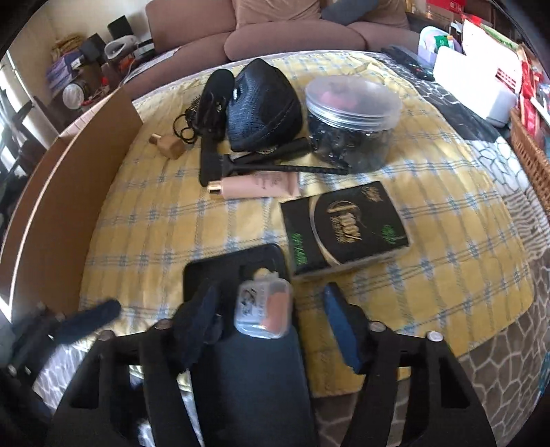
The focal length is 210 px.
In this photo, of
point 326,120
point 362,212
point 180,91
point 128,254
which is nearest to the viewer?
point 362,212

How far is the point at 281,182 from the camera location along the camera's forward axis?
0.555ft

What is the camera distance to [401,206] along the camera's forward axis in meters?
0.15

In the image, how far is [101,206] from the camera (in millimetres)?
210

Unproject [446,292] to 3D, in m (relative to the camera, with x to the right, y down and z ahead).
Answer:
(0.128, 0.046, 0.109)

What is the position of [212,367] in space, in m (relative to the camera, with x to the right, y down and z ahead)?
(-0.037, 0.091, 0.113)

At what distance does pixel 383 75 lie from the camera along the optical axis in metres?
0.26

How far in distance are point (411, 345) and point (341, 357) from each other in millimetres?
55

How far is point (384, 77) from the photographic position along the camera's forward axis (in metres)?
0.26

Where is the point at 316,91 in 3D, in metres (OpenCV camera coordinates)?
(0.038, -0.113, 0.147)

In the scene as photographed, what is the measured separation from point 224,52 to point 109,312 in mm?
999

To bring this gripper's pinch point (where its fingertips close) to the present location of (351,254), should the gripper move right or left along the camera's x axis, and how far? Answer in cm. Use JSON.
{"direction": "right", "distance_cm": 4.3}

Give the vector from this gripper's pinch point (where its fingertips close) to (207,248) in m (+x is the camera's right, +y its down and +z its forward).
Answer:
(-0.050, -0.020, 0.030)

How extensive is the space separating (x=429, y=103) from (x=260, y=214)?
31.6cm

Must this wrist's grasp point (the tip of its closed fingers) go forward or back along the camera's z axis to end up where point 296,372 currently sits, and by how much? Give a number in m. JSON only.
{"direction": "back", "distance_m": 0.025}

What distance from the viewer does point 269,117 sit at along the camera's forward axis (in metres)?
0.16

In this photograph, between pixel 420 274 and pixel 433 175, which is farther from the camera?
pixel 433 175

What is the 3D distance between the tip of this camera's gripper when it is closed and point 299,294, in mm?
19

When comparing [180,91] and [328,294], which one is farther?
[180,91]

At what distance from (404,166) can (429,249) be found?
0.273 feet

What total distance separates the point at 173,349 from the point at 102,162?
27.5 centimetres

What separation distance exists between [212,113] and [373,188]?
0.611 ft

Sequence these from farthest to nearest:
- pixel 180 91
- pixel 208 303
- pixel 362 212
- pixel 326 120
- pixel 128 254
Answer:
pixel 180 91
pixel 128 254
pixel 326 120
pixel 362 212
pixel 208 303

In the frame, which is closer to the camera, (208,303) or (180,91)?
(208,303)

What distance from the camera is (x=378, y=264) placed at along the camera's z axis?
0.13 m

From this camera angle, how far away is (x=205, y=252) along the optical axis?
0.16 m

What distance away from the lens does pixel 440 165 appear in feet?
0.52
